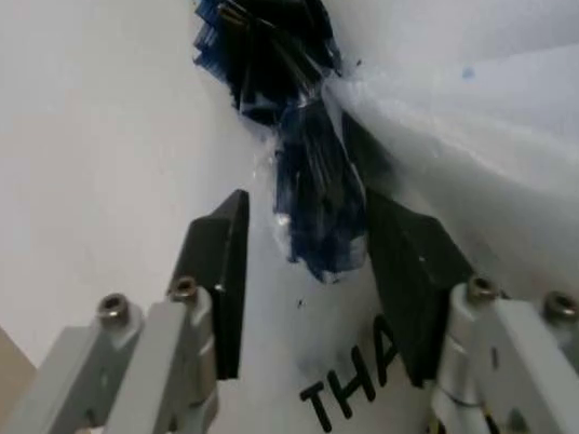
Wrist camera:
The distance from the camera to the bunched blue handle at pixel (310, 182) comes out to 12.8 cm.
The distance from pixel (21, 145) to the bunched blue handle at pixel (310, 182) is 32.3 cm.
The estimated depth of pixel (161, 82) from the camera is 20.3 cm.
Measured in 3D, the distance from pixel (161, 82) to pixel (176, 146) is 3.1 cm.
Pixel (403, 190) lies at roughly 14.9 cm from the camera.
